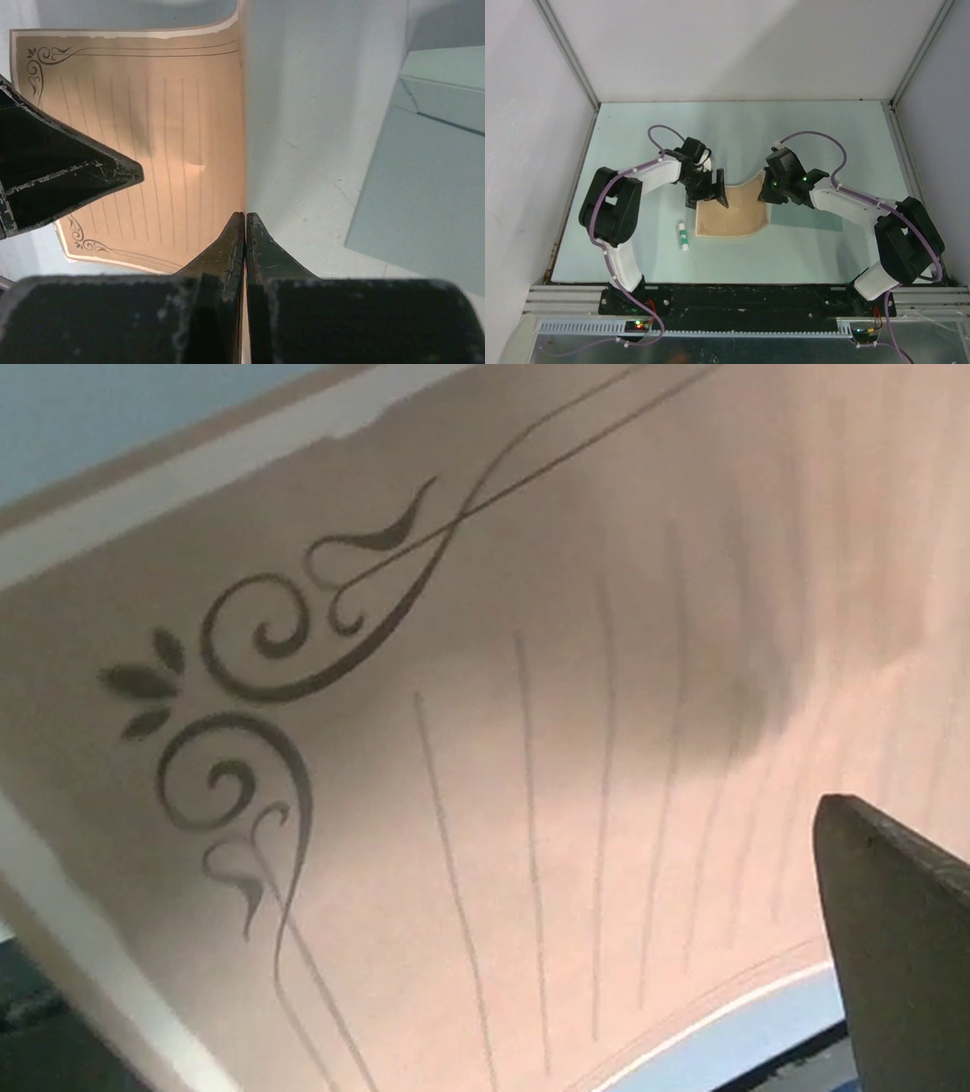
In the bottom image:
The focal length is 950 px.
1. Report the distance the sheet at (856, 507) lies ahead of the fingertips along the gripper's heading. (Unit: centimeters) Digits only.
3.8
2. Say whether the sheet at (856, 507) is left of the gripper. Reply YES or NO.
NO.
